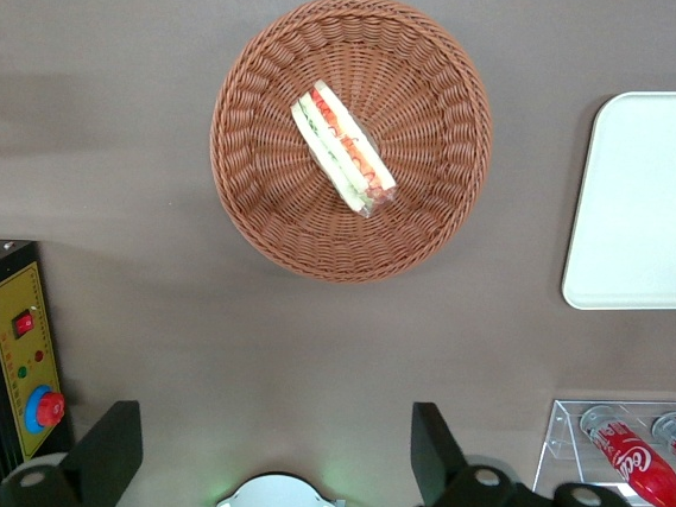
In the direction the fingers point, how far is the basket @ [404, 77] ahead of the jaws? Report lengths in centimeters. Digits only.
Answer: 36.5
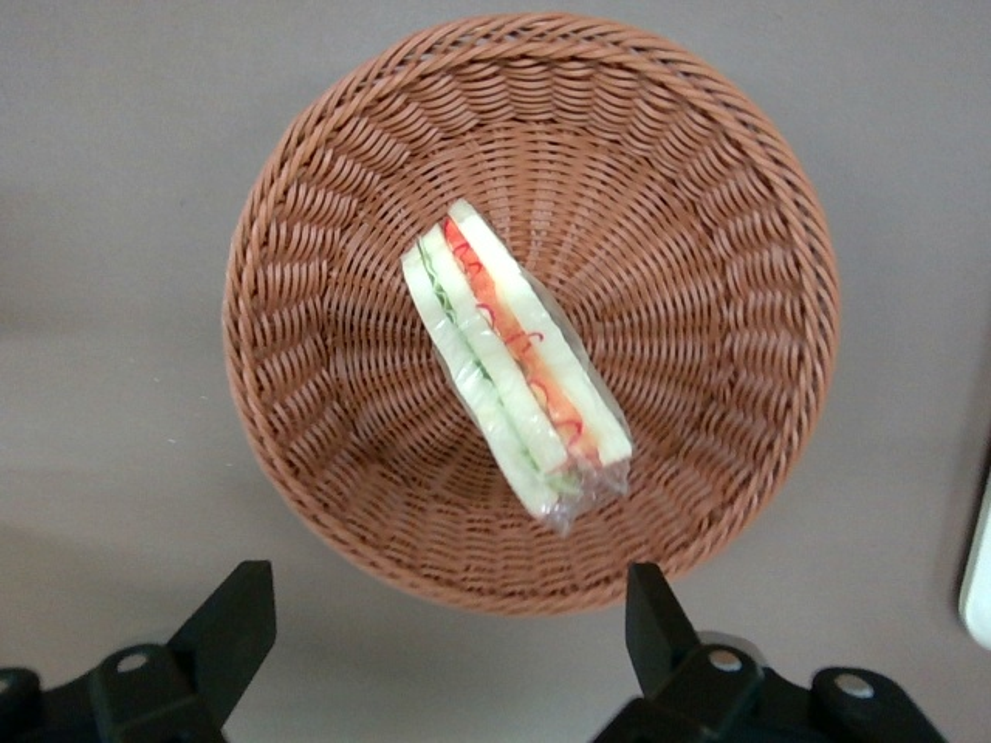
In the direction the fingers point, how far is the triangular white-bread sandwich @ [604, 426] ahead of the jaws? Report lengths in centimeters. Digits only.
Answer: 6.5
